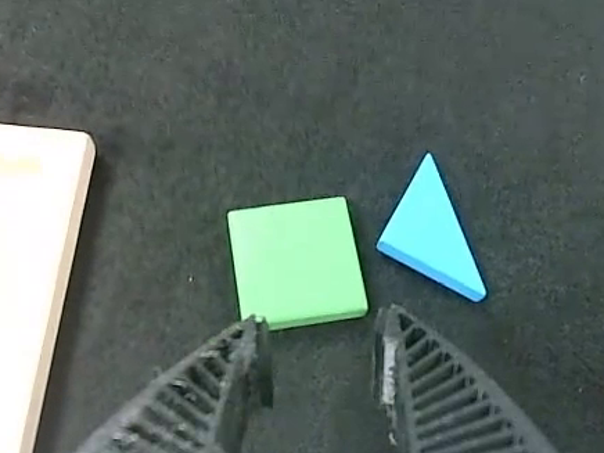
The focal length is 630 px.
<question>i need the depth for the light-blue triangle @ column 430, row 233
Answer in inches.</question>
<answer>7.2</answer>
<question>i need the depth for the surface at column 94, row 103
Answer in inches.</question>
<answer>8.2</answer>
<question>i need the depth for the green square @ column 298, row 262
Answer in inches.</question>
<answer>7.0</answer>
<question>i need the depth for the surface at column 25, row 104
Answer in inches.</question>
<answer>8.2</answer>
